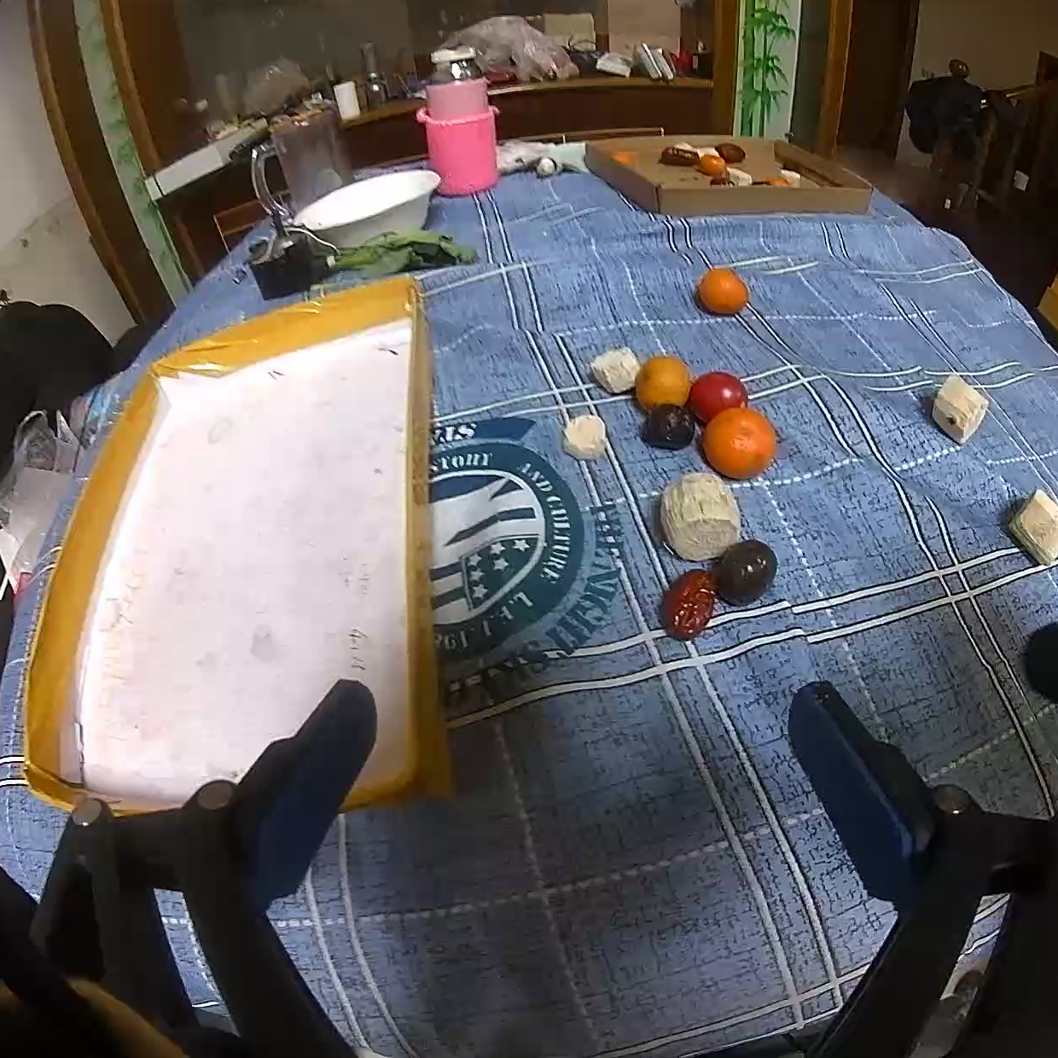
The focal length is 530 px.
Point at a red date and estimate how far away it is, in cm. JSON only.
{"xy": [688, 604], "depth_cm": 19.6}
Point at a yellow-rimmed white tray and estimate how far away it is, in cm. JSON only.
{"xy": [414, 496], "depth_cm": 20.5}
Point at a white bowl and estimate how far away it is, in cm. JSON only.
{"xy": [367, 201], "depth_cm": 43.6}
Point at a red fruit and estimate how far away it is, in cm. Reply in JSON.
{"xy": [718, 395], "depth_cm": 25.2}
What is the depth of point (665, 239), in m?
0.395
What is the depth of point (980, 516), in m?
0.223
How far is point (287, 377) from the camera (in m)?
0.315
